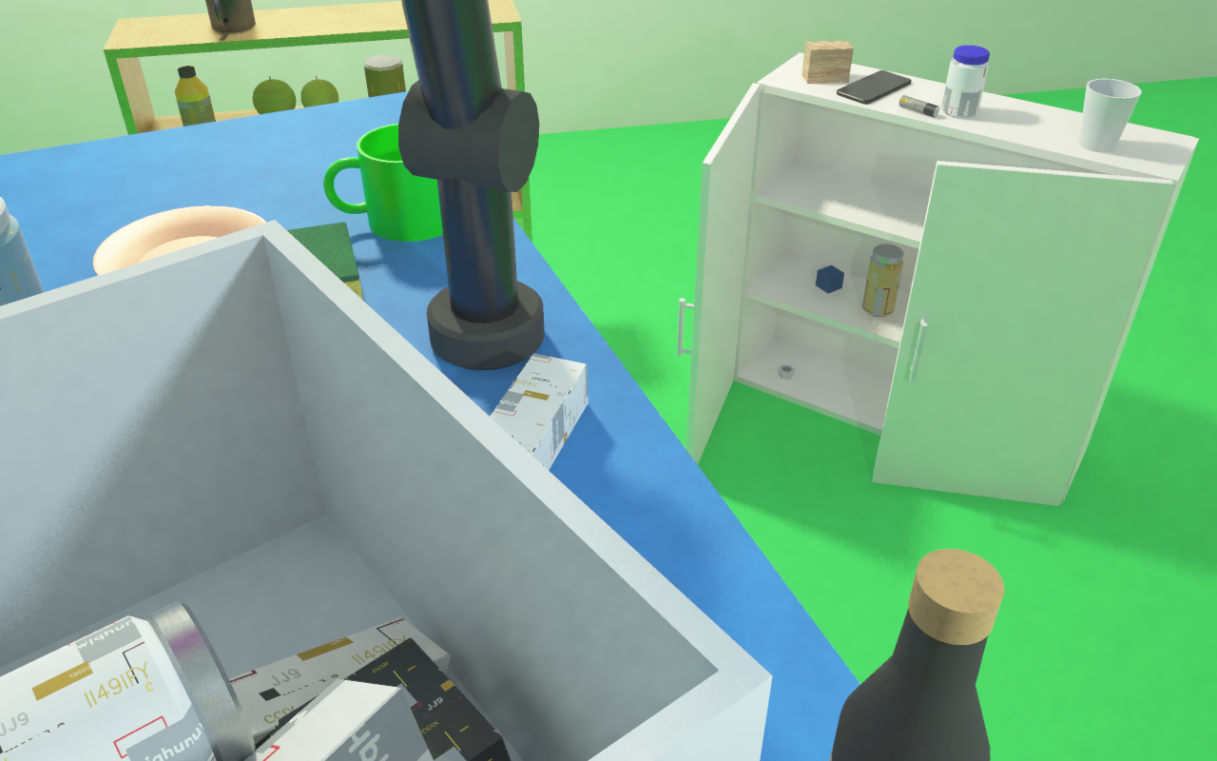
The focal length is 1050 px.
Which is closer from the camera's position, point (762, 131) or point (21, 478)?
point (21, 478)

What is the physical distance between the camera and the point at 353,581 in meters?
0.672

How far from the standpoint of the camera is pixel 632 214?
303.1cm

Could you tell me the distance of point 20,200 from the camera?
3.584 ft

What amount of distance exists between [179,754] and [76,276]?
717mm

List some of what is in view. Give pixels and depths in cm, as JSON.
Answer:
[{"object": "mug", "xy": [389, 189], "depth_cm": 99.2}]

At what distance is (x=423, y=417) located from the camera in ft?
1.615

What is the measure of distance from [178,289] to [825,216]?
5.365 feet

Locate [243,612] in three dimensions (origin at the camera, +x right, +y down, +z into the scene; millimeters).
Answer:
(-226, 143, 652)

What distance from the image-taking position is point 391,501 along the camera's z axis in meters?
0.586

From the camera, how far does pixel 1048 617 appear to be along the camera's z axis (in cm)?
185.3

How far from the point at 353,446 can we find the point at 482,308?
0.847 feet

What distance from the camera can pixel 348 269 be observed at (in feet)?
3.009

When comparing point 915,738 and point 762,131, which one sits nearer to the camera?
point 915,738

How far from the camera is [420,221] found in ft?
3.324

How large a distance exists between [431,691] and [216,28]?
174.1 cm

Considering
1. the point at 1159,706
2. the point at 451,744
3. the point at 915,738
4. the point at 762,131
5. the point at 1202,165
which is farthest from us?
the point at 1202,165

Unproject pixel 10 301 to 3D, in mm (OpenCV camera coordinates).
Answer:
(-443, -59, 781)
